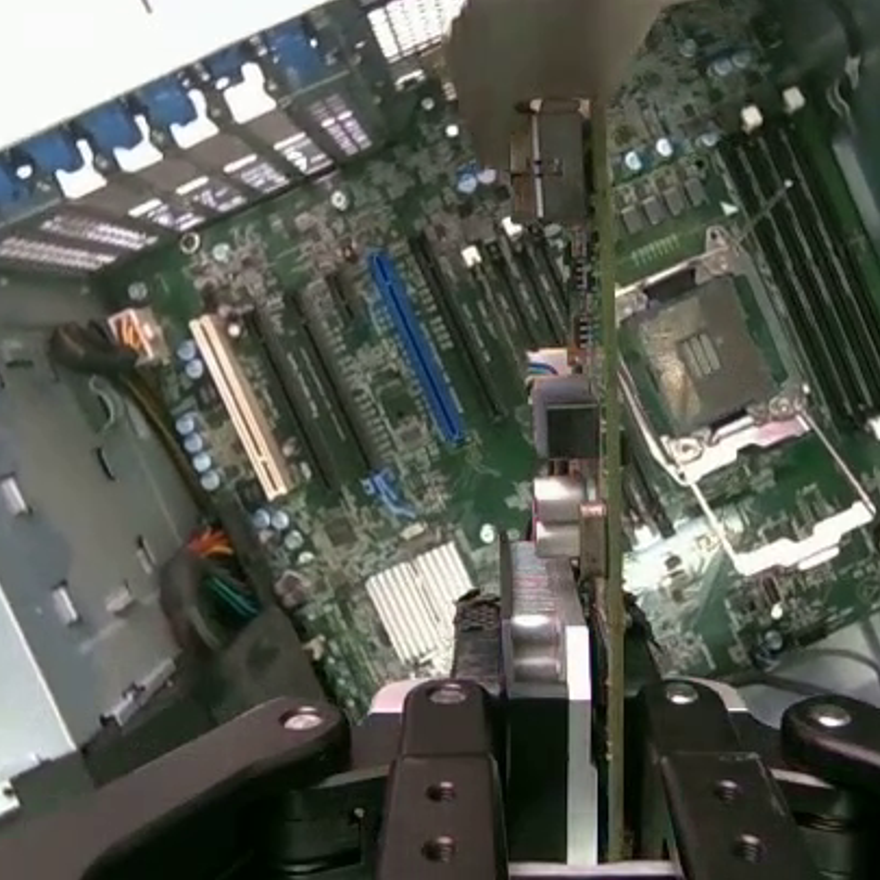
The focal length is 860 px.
Prompt: Which side is the motherboard near (359,329) on compared to the square processor socket near (711,372) in the image, right or left?
Response: left

Prompt: Is the square processor socket near (711,372) narrow enough for the fingers, given they open to 0.03 m? True or false?
Response: false

